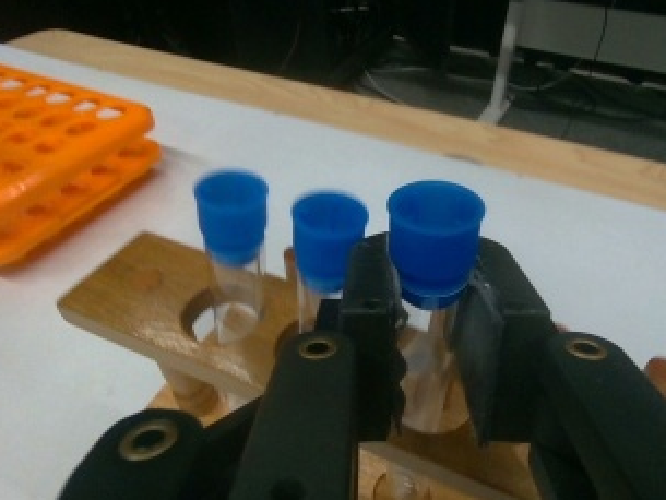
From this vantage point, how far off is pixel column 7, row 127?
297 millimeters
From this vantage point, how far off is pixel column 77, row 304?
138 millimeters
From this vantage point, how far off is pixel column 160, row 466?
54 millimeters
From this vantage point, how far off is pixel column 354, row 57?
1800 millimeters
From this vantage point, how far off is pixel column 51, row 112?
306 millimeters
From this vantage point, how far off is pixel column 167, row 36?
1509 millimeters
